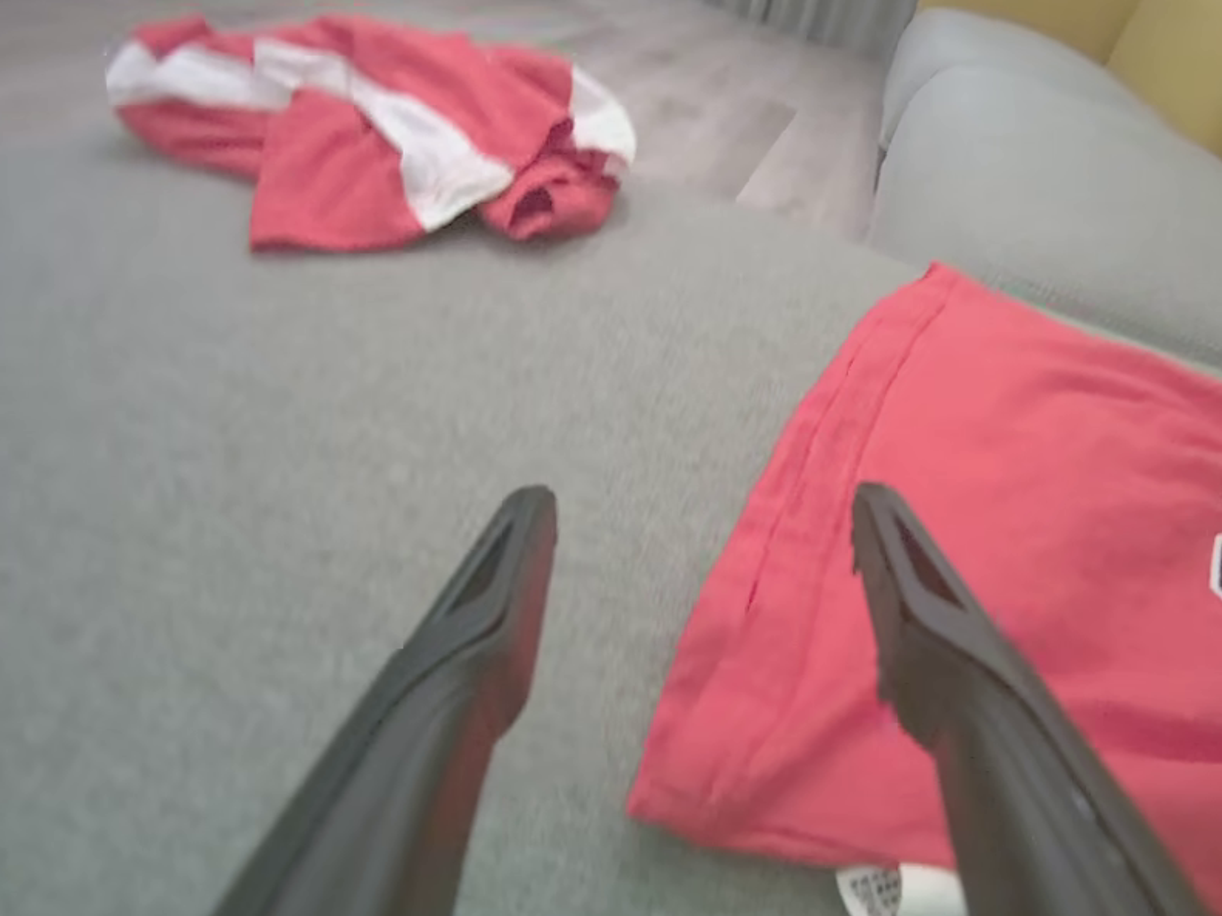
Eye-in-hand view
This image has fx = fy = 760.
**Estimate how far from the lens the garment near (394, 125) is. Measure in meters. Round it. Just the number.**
0.30

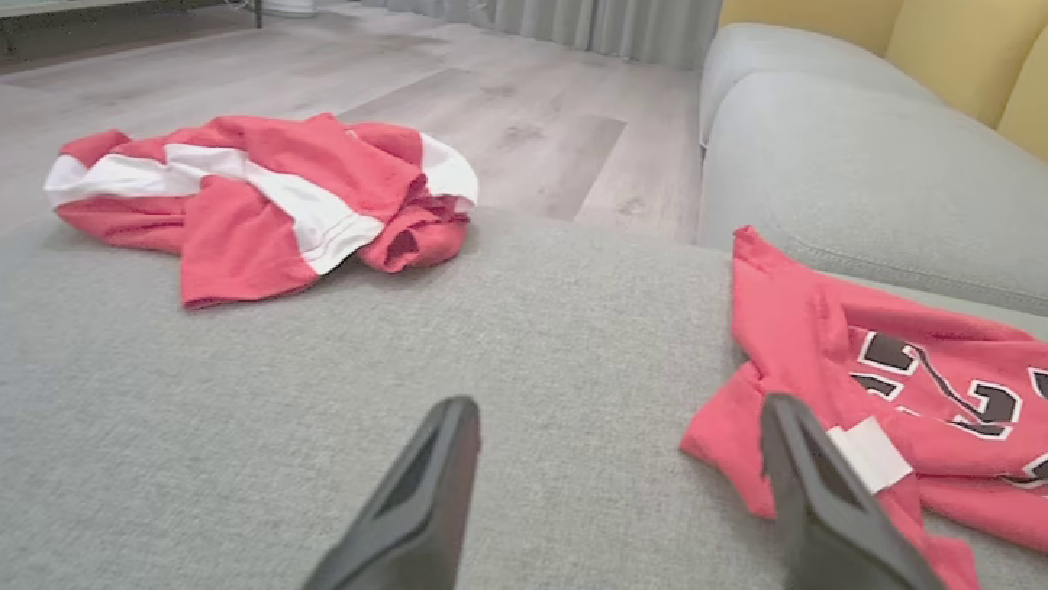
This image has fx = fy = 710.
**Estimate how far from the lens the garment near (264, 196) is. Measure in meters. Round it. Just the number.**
0.36

